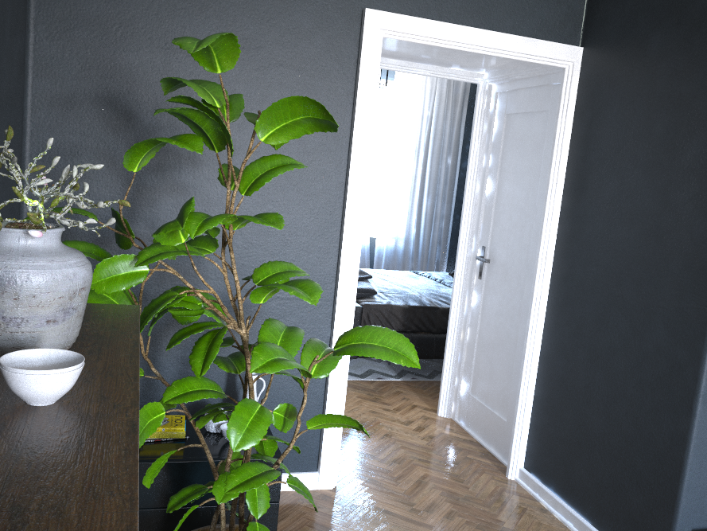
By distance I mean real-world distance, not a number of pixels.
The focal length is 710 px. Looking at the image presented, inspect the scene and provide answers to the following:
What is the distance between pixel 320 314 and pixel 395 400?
5.90 feet

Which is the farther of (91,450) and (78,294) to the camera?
(78,294)

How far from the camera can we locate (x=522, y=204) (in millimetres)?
4012

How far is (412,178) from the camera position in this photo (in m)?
8.21

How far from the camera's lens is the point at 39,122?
9.46 ft

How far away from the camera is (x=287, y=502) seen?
10.8 ft

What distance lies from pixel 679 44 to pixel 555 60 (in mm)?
711

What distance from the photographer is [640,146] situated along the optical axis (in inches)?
119

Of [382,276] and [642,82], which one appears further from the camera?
[382,276]

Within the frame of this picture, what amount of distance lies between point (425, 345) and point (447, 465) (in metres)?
1.64

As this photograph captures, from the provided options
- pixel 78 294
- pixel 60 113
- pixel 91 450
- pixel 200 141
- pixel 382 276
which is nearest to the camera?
pixel 91 450

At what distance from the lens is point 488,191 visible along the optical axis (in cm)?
439

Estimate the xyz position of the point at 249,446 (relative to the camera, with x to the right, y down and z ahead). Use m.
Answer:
(-0.29, 0.50, 1.96)

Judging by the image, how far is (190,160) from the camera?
3074 mm

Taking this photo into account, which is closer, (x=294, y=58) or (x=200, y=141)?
(x=200, y=141)

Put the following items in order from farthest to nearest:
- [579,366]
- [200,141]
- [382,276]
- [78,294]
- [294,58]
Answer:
[382,276], [579,366], [294,58], [200,141], [78,294]

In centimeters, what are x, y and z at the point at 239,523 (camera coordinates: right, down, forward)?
(-36, 82, 224)

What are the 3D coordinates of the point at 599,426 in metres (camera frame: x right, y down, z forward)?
(1.12, 0.73, 3.19)

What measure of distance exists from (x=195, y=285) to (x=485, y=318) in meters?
1.95

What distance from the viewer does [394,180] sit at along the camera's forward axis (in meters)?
8.10

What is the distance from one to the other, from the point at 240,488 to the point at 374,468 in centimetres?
192

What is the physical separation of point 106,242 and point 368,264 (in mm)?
5309

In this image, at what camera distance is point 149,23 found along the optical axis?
2.94 m
